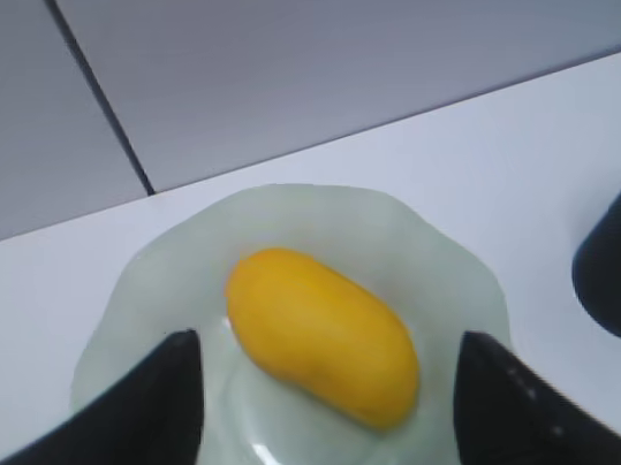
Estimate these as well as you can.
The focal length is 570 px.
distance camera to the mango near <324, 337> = 0.254 metres.
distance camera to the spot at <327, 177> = 0.360 metres.
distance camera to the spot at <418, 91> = 0.372 metres.
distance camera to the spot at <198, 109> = 0.321 metres.
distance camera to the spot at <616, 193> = 0.344 metres.
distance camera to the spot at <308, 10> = 0.288 metres.
